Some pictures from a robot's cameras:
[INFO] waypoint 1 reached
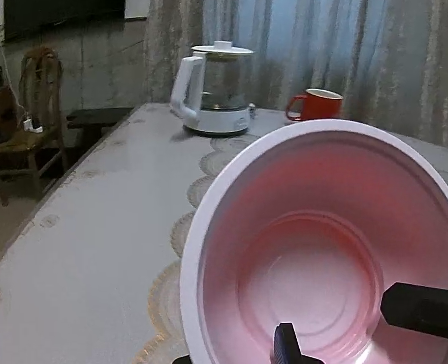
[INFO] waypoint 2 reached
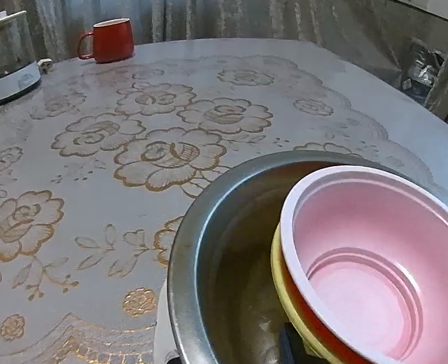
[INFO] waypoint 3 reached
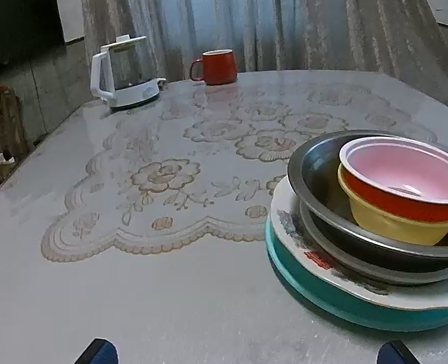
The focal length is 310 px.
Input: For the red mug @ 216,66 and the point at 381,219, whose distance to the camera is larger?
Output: The red mug @ 216,66.
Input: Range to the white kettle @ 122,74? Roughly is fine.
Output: Approx. 0.70 m.
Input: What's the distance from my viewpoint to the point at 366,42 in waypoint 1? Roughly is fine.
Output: Approx. 1.56 m.
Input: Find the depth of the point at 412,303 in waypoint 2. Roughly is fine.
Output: Approx. 0.14 m.
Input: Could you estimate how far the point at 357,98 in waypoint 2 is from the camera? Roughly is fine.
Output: Approx. 0.48 m.
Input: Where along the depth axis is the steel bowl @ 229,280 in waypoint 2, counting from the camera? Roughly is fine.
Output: Approx. 0.13 m.
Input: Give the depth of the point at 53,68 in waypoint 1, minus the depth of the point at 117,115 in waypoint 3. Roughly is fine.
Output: 1.09 m.
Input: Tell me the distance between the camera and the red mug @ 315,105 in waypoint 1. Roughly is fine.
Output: Approx. 0.65 m.
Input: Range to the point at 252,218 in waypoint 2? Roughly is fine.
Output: Approx. 0.15 m.
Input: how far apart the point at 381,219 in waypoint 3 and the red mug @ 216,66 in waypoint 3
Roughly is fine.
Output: Approx. 0.69 m.
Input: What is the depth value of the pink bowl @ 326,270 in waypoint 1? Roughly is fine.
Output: Approx. 0.14 m.
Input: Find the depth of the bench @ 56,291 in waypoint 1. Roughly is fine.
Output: Approx. 0.26 m.
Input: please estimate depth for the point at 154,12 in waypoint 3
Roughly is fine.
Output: Approx. 1.71 m.
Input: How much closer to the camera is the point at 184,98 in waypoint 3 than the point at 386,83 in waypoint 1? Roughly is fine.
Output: 0.88 m.
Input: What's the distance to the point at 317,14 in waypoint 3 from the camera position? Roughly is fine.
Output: Approx. 1.68 m.
